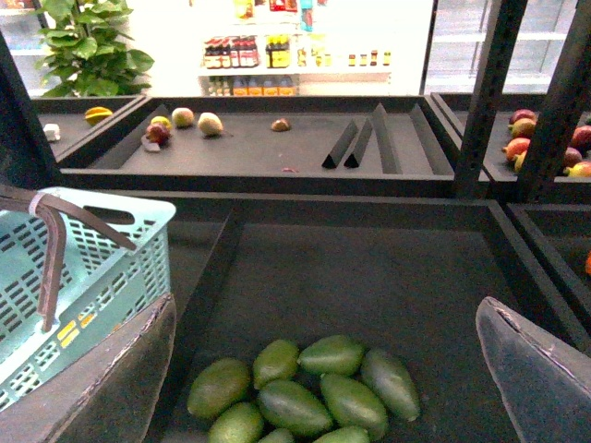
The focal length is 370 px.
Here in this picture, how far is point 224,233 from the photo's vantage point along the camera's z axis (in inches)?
29.79

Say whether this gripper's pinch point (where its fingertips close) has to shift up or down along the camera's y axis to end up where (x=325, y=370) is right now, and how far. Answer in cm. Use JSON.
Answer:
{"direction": "down", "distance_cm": 17.8}

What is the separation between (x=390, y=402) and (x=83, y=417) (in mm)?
475

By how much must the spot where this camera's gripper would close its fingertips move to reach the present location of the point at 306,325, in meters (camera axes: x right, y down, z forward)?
(0.009, 0.141, 0.503)

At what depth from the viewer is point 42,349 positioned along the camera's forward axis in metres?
0.360

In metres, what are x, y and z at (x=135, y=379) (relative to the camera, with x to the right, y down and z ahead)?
(-0.035, 0.033, 0.079)

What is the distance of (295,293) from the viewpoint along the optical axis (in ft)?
2.202

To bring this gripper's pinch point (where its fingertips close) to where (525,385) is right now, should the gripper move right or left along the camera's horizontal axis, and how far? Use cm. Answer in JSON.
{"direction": "right", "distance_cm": 4.3}

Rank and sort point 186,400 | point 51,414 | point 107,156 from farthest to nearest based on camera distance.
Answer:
point 107,156
point 186,400
point 51,414

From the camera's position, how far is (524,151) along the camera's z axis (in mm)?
1015

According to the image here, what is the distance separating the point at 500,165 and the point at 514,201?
0.831ft

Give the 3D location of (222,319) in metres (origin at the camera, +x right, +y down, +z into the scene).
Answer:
(-0.124, 0.158, 0.619)

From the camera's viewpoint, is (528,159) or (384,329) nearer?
(384,329)

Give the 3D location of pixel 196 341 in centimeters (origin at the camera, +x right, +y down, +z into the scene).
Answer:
(-15.5, 18.1, 57.2)

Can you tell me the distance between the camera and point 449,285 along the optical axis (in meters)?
0.682

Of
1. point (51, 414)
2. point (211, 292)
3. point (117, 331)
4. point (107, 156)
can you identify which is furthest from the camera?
point (107, 156)

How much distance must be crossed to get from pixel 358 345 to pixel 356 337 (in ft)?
0.166

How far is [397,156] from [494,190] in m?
0.312

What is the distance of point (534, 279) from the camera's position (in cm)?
60.2

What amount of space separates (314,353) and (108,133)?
109.7 cm

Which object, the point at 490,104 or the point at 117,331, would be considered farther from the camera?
the point at 490,104

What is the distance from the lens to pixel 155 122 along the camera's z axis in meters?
1.342

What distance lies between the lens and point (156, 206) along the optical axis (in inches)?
21.29

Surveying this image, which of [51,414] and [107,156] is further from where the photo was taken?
[107,156]

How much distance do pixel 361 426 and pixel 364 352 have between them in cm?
11.1

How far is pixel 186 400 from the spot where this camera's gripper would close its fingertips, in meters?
0.476

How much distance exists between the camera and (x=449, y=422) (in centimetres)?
46.3
